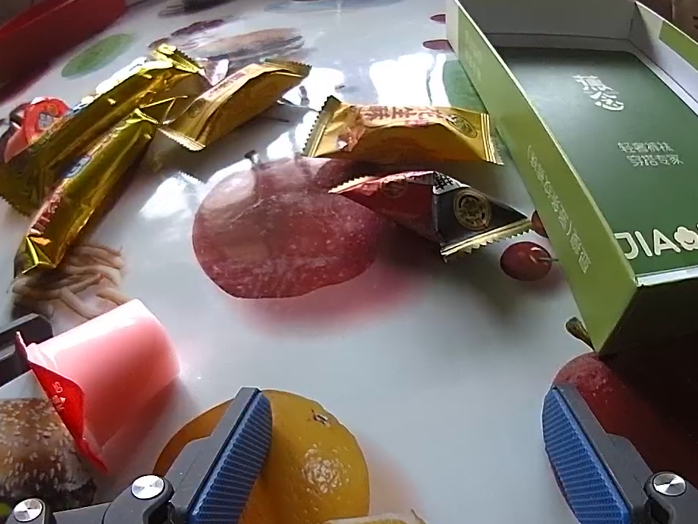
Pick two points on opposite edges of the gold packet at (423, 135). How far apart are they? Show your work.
True span ≈ 7.8 cm
Opposite edges: (313, 126), (493, 141)
Span in the image = √((493 - 313)² + (141 - 126)²) = 181 px
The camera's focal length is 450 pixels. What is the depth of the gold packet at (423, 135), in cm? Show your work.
Depth = focal length × true span / span in the image = 450 × 7.8 / 181 = 19.4 cm
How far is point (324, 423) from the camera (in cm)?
12.0
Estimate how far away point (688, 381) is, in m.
0.12
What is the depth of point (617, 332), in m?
0.12
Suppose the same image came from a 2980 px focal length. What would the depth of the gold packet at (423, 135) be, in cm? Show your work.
Depth = focal length × true span / span in the image = 2980 × 7.8 / 181 = 128.4 cm
